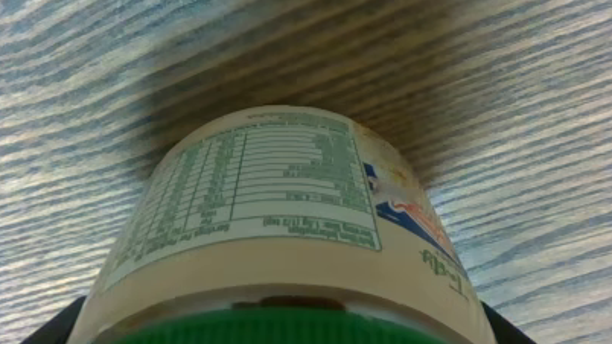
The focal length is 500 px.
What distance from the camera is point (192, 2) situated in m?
0.098

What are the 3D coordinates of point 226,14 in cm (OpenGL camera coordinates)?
(-1.6, 3.2, -10.0)

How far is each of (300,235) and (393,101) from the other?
0.053 m

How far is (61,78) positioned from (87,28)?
0.013 meters

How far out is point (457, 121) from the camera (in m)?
0.111

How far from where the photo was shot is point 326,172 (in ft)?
0.265

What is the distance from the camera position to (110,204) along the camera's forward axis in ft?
0.398

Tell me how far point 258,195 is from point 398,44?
0.162 feet

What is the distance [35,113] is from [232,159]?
5.5 centimetres

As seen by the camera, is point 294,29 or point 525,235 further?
point 525,235

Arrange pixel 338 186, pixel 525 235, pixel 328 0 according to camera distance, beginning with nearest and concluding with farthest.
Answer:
pixel 338 186 < pixel 328 0 < pixel 525 235

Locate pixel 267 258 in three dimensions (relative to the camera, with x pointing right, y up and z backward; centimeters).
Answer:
(-0.5, -1.1, -6.3)

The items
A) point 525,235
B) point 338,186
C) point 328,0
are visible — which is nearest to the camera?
point 338,186

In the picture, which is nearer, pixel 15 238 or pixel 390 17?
pixel 390 17

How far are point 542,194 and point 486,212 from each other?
14mm

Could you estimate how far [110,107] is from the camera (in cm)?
10.9

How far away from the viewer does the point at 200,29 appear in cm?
10.1

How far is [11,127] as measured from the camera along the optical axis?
4.39 inches

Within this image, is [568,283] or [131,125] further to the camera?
[568,283]

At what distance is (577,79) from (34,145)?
0.123 m

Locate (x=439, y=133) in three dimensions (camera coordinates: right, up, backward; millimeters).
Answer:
(30, 9, -112)

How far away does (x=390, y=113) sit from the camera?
0.110 m

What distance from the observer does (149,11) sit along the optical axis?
99mm
